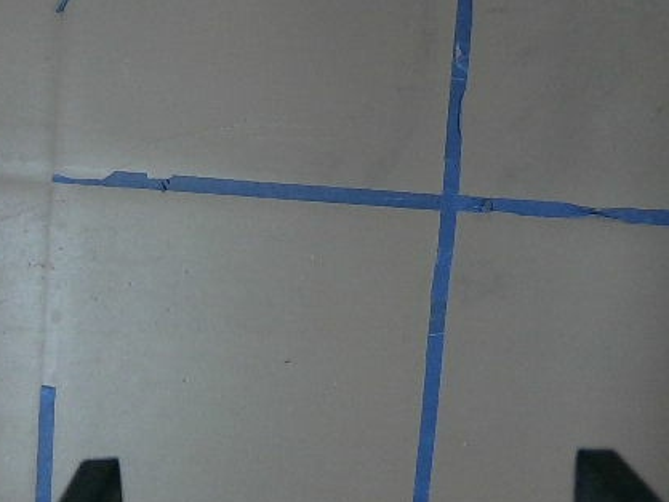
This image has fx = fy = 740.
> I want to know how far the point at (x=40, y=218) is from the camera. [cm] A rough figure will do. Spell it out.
forty-six centimetres
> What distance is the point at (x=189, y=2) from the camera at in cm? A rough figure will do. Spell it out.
forty-five centimetres
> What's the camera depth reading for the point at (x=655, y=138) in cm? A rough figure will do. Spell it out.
forty-seven centimetres
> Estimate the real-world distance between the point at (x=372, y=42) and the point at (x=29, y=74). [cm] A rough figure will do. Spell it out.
twenty-two centimetres
